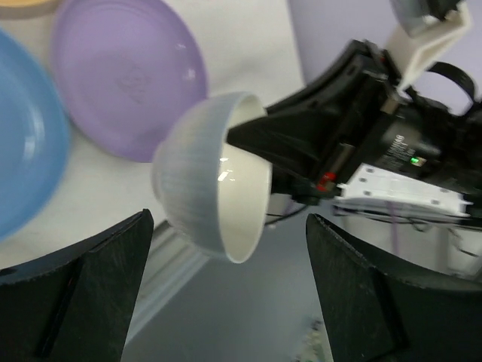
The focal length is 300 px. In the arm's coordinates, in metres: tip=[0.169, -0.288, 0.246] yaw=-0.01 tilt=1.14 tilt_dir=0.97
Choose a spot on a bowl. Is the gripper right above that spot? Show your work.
Bowl: at (207, 181)
Spot straight below the gripper: (205, 214)
Gap right in the image: about -0.002 m
Gap up in the image: about 0.019 m
Image right, in the arm's axes = (cos(yaw), sin(yaw)) = (cos(-0.01), sin(-0.01)) = (1.000, -0.010)
Image up, in the arm's axes = (-sin(yaw), cos(yaw)) = (0.010, 1.000)
Move = gap right * image right + gap up * image up = -0.002 * (1.000, -0.010) + 0.019 * (0.010, 1.000) = (-0.002, 0.019) m
Target = tip + move = (0.169, -0.288) + (-0.002, 0.019) = (0.167, -0.269) m
Distance to move = sqrt((-0.002)^2 + 0.019^2) = 0.019 m
Lined up (within 0.02 m)? 0.019 < 0.02, so yes
